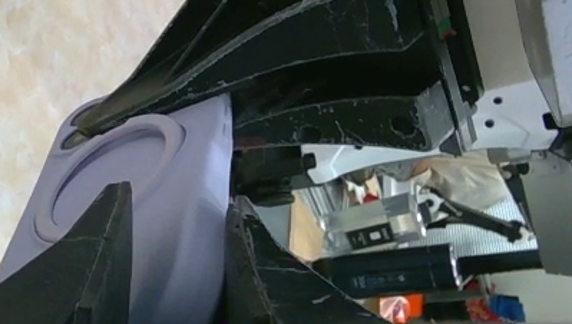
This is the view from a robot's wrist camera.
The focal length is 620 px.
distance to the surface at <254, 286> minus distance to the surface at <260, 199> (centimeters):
-47.7
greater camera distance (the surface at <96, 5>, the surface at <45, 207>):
surface at <96, 5>
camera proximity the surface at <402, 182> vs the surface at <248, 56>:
surface at <248, 56>
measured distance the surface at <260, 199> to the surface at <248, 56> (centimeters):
37.3
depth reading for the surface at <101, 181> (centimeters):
19.5
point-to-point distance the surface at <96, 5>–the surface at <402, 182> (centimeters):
77.0
